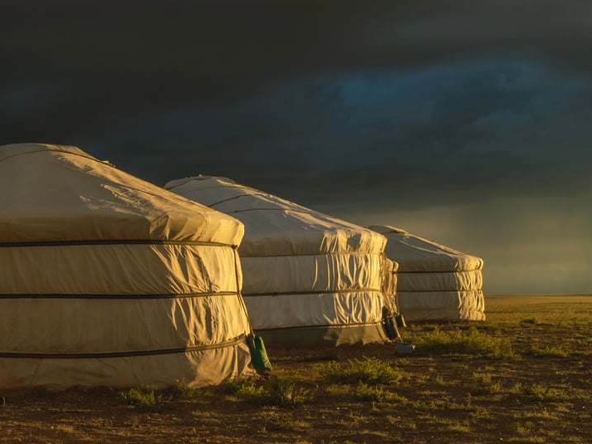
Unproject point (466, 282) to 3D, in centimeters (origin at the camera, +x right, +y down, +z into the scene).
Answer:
(438, 156, 1968)

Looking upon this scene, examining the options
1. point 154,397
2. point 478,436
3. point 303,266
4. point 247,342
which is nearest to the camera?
point 478,436

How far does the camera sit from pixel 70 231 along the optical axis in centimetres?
739

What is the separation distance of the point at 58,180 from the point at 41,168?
0.38 meters

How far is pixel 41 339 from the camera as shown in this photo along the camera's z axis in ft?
24.2

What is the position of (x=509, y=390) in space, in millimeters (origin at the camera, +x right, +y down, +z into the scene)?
(2229, 1763, 7965)

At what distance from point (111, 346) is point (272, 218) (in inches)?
221

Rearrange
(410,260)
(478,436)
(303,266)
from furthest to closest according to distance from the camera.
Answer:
(410,260)
(303,266)
(478,436)

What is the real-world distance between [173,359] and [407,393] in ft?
7.76

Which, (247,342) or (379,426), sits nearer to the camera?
(379,426)

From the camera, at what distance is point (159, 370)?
24.8ft

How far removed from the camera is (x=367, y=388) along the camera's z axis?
7662 mm

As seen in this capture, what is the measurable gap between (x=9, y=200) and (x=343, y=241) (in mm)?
5901

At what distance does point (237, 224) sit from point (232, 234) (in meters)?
0.17

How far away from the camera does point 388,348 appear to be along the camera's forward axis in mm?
12368

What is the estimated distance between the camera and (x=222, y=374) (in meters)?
8.04

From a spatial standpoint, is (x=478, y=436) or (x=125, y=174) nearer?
(x=478, y=436)

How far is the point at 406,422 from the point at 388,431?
344mm

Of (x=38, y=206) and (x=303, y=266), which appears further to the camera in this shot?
(x=303, y=266)

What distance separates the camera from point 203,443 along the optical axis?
5604mm

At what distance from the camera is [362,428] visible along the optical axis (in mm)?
6120

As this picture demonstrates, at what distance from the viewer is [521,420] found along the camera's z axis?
639cm

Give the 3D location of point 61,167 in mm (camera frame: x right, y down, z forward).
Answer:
(-2456, -576, 8321)
